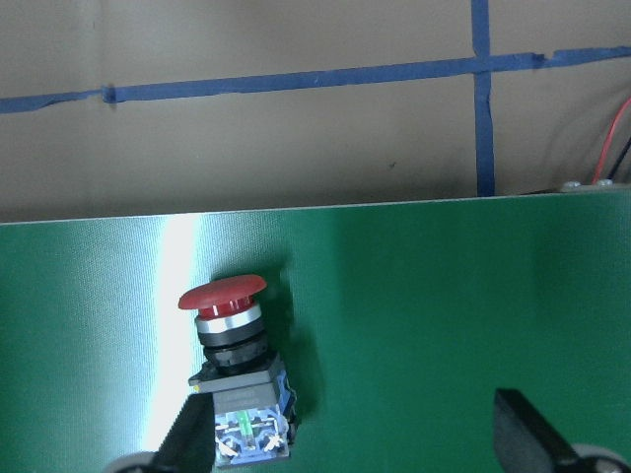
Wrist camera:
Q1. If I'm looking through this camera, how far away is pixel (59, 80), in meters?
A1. Looks like 0.305 meters.

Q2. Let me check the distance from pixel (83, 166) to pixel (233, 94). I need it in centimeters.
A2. Around 11.1 centimeters, point to point.

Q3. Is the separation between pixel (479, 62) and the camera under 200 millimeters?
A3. No

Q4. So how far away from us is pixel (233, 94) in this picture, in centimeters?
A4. The depth is 29.4 centimeters.

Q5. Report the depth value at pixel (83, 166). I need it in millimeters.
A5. Pixel (83, 166) sits about 305 millimeters away.

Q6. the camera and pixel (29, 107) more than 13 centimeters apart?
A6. Yes

